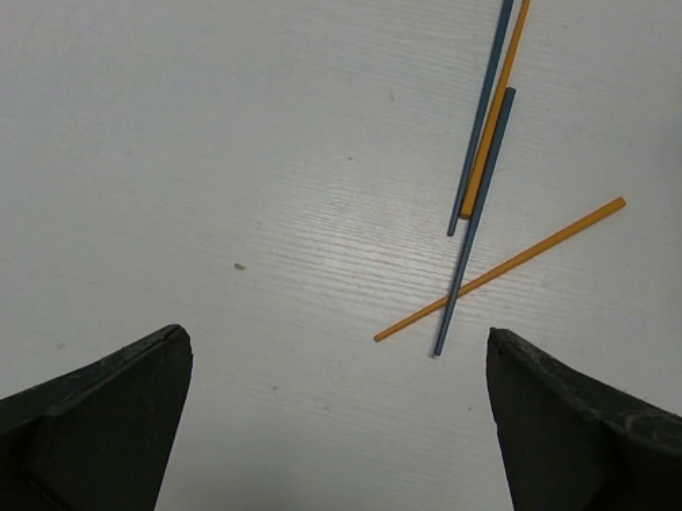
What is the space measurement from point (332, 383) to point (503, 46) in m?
0.255

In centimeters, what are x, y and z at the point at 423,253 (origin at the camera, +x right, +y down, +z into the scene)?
(5.3, -0.1, 34.2)

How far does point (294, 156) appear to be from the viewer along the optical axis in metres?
0.355

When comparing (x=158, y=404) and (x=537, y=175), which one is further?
(x=537, y=175)

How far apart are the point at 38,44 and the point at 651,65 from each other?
421 mm

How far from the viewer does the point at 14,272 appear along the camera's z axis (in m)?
0.341

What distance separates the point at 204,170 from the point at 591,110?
26.3cm

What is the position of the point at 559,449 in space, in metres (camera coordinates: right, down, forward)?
(0.039, 0.035, 0.093)

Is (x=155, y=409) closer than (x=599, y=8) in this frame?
Yes

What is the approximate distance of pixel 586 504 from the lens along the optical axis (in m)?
0.080

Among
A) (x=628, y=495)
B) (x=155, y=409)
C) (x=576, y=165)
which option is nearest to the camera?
(x=628, y=495)

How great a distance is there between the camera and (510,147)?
1.168 feet

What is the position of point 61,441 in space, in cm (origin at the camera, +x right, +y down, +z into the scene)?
(-4.5, 3.0, 8.5)

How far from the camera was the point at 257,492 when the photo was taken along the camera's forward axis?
315mm

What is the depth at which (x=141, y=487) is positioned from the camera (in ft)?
0.378

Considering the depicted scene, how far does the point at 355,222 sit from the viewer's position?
34.6 cm

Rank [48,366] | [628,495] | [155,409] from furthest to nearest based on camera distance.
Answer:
[48,366]
[155,409]
[628,495]

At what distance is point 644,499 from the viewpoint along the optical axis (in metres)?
0.064

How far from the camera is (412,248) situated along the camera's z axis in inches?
13.50

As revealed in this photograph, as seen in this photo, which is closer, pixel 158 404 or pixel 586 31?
pixel 158 404

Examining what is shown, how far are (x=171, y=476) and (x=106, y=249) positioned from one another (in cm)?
14.7

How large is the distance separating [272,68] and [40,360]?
0.787 ft

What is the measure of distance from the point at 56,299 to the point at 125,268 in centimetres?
4.7
